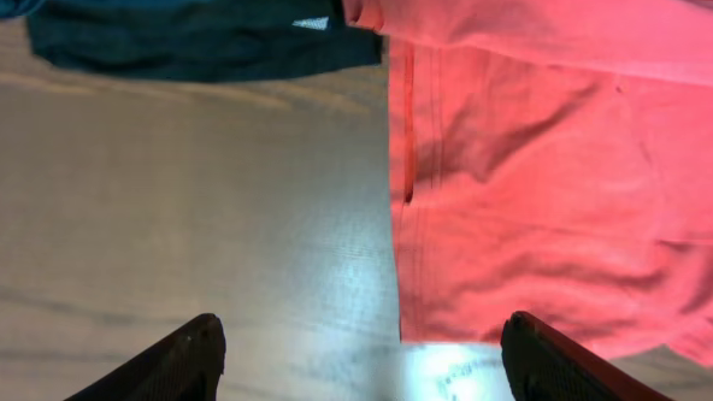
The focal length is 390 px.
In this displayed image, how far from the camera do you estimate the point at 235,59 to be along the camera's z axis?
283 mm

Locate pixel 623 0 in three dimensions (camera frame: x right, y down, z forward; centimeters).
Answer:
(17.7, -13.3, 25.2)

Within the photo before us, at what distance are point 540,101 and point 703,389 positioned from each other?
0.26 metres

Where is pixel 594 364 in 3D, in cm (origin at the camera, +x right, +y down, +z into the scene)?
(4.3, 2.9, 6.9)

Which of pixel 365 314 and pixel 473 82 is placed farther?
pixel 365 314

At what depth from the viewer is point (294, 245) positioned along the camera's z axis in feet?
1.04

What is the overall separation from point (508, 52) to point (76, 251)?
39.0cm

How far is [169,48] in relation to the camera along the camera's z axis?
0.28 m

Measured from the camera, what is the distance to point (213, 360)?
0.10 metres

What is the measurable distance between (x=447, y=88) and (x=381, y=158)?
6.9cm

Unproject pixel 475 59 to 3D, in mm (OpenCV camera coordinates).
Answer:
(84, -99, 272)

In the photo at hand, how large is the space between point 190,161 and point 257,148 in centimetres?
5.7

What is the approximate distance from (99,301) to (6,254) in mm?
95

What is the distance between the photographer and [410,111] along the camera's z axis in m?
0.28

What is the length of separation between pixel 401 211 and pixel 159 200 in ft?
0.66

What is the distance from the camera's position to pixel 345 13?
9.50 inches

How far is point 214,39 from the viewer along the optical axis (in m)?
0.28

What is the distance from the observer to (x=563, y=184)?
28.1 centimetres

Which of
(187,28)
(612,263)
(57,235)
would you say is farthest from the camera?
(57,235)

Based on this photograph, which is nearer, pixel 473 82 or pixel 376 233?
pixel 473 82

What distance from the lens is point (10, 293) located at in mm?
364

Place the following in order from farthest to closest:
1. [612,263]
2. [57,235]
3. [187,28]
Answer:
[57,235] > [612,263] > [187,28]

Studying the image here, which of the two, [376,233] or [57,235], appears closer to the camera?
[376,233]
